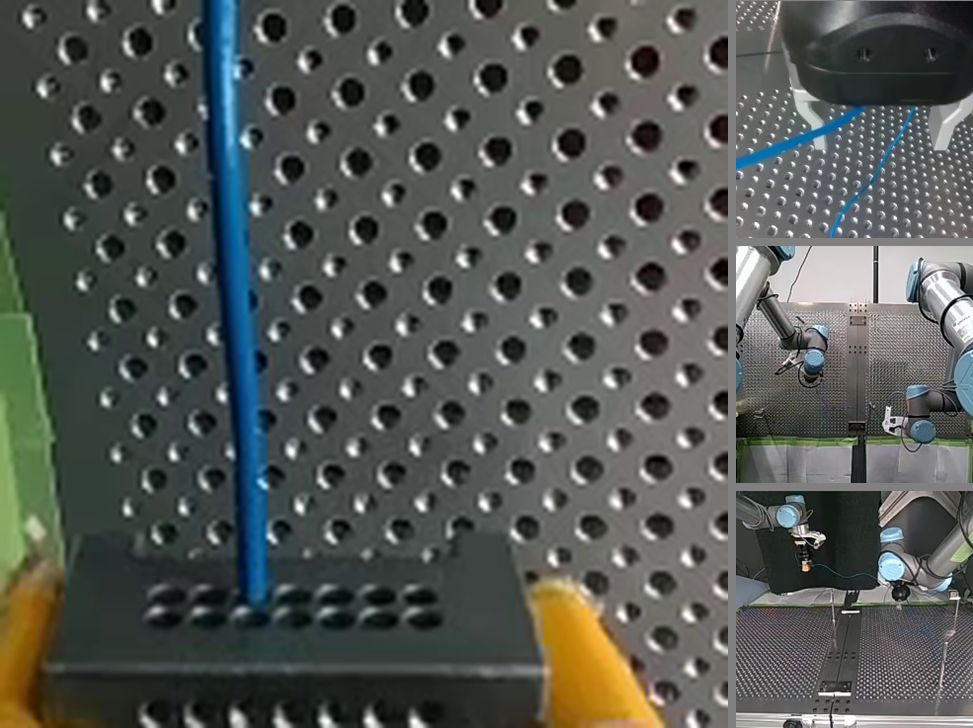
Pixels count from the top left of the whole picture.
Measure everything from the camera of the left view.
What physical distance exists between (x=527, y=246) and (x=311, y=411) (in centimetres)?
8.6

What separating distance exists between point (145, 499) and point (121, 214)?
0.10m

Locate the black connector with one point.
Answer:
[297, 638]

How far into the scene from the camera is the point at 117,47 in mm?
403

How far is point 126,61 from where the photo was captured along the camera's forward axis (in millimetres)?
404

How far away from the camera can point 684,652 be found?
17.59 inches

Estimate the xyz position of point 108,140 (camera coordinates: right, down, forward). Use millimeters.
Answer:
(-77, -67, 414)

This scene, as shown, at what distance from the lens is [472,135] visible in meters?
0.40

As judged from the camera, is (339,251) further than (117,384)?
No

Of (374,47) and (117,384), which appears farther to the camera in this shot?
(117,384)

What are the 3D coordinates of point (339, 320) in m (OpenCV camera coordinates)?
(-0.008, -0.013, 0.424)

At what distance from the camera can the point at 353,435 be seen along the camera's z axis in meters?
0.44

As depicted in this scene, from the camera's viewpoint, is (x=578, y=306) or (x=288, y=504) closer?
(x=578, y=306)

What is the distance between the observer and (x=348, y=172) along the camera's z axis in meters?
0.41

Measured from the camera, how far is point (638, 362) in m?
0.41

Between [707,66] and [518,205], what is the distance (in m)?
0.06

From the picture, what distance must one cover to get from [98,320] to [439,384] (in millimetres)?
110

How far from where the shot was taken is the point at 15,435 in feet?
1.50
